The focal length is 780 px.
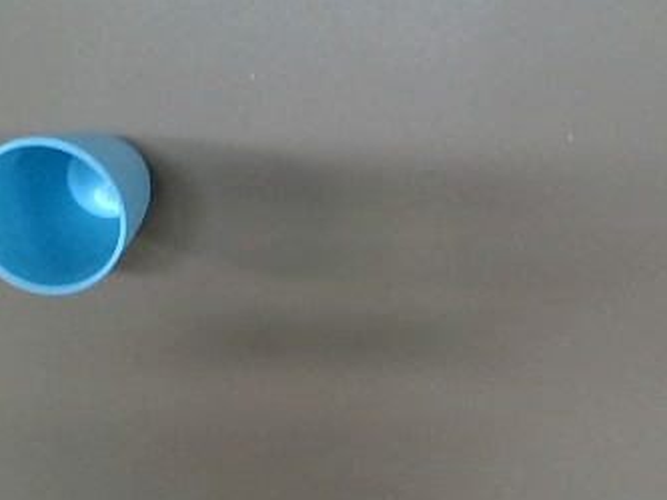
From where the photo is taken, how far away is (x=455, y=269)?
0.50m

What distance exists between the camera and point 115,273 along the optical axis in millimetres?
507

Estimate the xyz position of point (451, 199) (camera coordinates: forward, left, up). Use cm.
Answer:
(48.7, -7.4, 3.1)

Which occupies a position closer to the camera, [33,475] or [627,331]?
[627,331]

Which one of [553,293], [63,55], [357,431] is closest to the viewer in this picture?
[63,55]

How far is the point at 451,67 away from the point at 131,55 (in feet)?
0.62

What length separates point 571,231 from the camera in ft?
1.61

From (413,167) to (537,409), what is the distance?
19.2 cm

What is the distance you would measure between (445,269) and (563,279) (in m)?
0.08

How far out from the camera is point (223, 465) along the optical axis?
546 mm

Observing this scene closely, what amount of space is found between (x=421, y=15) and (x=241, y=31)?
0.344 feet

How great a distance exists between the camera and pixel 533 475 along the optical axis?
0.54m

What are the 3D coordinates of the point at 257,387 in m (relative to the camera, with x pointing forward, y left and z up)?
(0.528, 0.052, -0.094)

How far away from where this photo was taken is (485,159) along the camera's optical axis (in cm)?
47.9

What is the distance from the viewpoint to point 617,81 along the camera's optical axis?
18.24 inches

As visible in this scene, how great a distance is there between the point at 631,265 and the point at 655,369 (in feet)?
0.26

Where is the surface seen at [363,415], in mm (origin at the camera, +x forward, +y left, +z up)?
(533, -21, -115)

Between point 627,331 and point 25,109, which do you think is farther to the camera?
point 627,331

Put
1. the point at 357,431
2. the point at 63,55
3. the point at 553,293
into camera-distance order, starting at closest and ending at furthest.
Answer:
1. the point at 63,55
2. the point at 553,293
3. the point at 357,431

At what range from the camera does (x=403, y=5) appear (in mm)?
453

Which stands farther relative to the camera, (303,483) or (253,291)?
(303,483)

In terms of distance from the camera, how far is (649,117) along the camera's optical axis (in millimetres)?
469

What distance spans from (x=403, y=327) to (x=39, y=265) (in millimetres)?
228
